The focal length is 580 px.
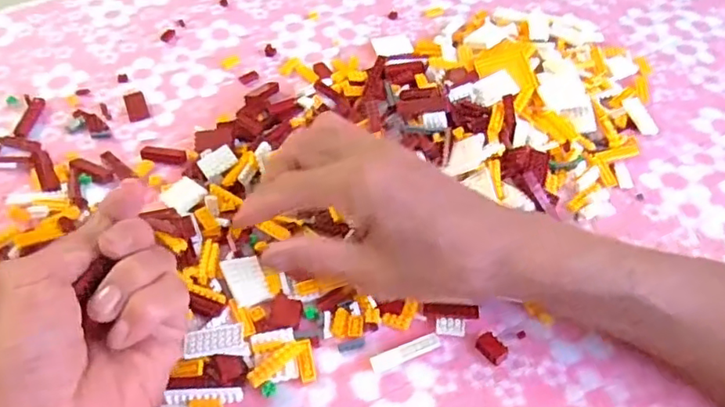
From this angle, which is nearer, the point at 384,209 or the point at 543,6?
the point at 384,209

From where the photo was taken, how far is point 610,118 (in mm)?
442

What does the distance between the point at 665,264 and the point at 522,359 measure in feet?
0.292

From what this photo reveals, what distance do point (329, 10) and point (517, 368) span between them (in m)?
0.387

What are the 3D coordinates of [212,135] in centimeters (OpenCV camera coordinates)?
(-11.1, -5.0, 42.6)

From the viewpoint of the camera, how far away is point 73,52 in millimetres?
519

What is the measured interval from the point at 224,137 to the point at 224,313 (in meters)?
0.145

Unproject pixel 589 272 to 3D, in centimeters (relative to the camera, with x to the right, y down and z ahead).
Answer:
(11.2, 3.4, 28.4)

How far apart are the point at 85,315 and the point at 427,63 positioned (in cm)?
32.2

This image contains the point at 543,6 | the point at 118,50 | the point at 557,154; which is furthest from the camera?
the point at 543,6

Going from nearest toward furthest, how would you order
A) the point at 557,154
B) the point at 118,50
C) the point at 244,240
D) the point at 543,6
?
the point at 244,240
the point at 557,154
the point at 118,50
the point at 543,6

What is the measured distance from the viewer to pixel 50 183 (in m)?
0.406

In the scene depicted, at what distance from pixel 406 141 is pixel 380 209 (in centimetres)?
14.9

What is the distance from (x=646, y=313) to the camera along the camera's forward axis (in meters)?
0.278

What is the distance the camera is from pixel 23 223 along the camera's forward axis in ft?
1.260

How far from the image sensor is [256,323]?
332 millimetres

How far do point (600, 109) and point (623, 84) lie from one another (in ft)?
0.153

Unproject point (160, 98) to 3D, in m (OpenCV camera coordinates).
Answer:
(-0.169, -0.088, 0.480)

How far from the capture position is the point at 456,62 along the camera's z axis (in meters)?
0.478

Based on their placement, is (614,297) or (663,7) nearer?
(614,297)

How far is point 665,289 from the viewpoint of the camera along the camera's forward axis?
0.283 meters

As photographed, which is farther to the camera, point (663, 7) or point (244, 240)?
point (663, 7)

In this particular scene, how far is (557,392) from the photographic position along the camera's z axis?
12.03 inches
